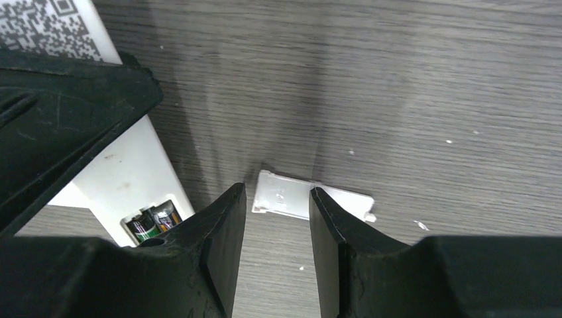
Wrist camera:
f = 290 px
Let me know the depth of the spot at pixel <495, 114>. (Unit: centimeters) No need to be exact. 13 centimeters
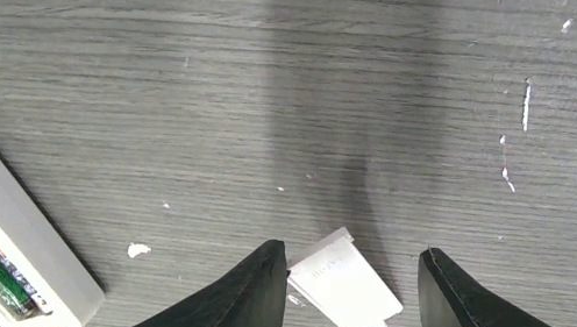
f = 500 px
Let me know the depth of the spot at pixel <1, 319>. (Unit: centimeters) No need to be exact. 21 centimeters
